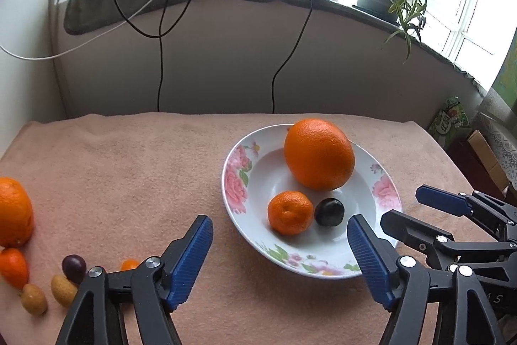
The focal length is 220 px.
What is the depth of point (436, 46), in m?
1.360
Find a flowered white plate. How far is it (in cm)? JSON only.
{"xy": [255, 171], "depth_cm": 21.2}
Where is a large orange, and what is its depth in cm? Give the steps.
Pixel: (319, 153)
Opposite edges: (319, 119), (319, 190)
Apparent size = 190 - 119 = 71 px
True size ≈ 6.7 cm
Distance from the camera = focal length · true size / apparent size = 220 · 6.7 / 71 = 20.8 cm
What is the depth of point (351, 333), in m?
0.123
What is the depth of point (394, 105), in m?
0.590
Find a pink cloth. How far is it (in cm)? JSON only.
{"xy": [117, 187], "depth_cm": 17.3}
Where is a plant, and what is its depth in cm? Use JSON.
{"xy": [409, 7], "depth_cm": 31.6}
